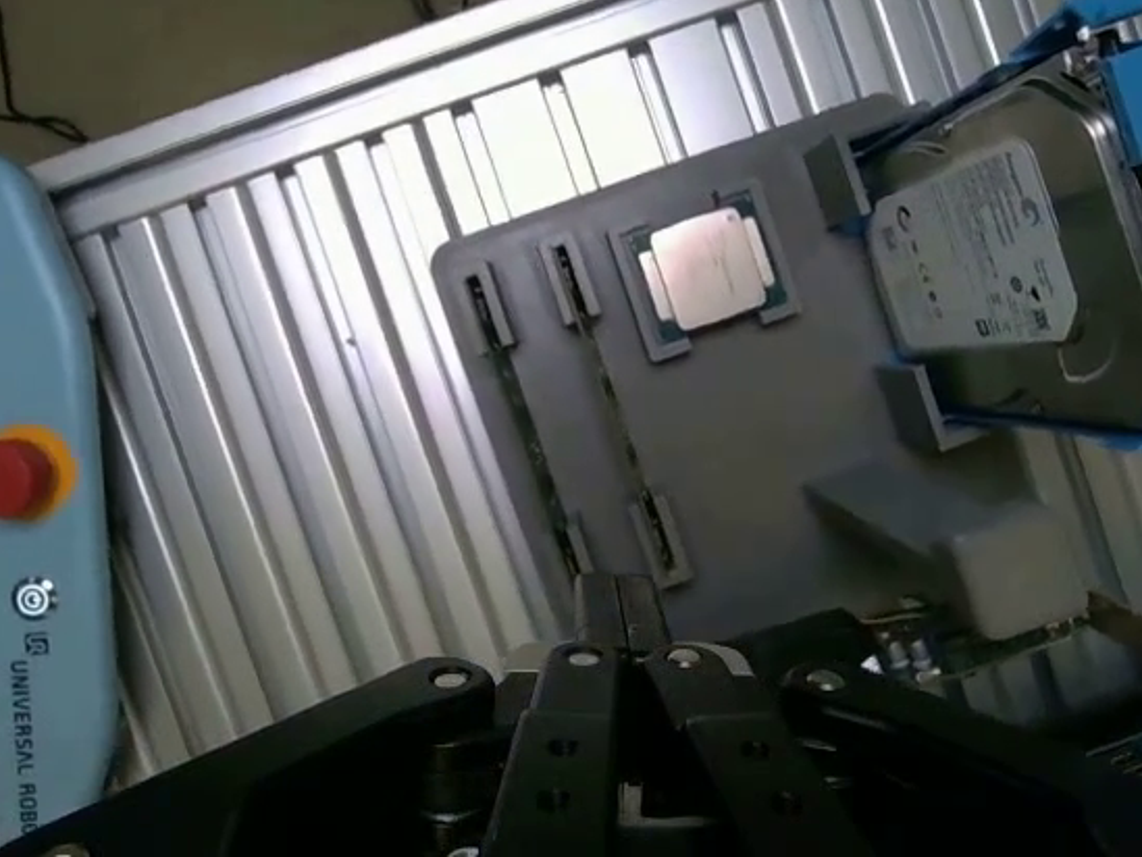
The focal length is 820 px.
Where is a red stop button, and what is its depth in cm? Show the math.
Position in the image: (5, 477)
Endpoints: (4, 439), (4, 518)
Size in pixels = 518 - 439 = 79 px
Physical size ≈ 2.9 cm
Depth = focal length * physical size / size in pixels = 820 * 2.9 / 79 = 30.1 cm
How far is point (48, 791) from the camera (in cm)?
31.8
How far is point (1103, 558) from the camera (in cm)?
35.0
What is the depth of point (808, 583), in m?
0.34
